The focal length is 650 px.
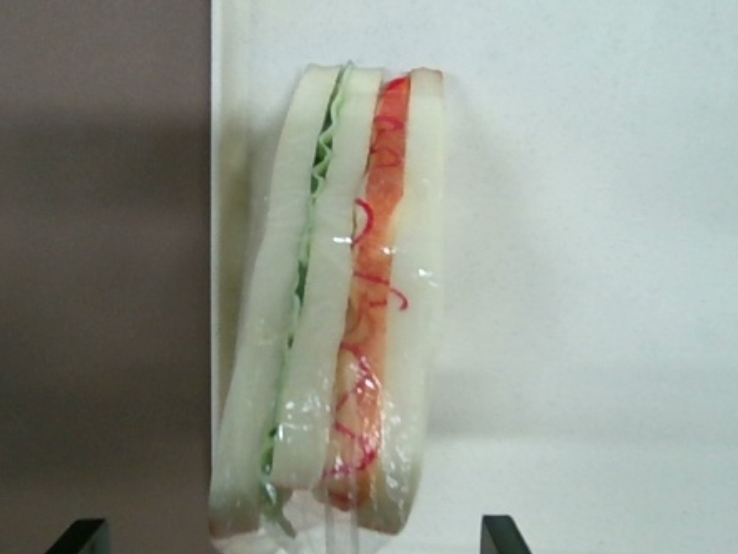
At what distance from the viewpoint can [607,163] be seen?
0.759ft

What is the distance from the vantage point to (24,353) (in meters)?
0.262

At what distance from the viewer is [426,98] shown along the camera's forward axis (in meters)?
0.218

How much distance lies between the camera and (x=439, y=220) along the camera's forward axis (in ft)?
0.650

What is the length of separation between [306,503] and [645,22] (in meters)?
0.189

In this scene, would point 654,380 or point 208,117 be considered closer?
point 208,117

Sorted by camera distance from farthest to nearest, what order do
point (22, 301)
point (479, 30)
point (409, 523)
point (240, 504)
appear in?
point (409, 523) → point (22, 301) → point (479, 30) → point (240, 504)

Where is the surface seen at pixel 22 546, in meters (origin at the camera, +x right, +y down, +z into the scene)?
(-0.155, 0.121, 0.291)

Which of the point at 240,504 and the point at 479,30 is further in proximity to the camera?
the point at 479,30

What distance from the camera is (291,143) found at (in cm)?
20.7

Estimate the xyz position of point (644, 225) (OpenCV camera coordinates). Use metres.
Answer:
(0.103, -0.019, 0.238)

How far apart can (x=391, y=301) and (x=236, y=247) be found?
0.085 m

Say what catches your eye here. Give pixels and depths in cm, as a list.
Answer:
- sandwich [328, 311]: 17.3 cm

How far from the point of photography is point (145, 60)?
22.6 centimetres

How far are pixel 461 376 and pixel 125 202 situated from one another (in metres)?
0.145

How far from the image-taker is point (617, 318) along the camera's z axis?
9.82 inches

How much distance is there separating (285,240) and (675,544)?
0.753ft

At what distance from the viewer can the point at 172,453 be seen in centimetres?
27.4
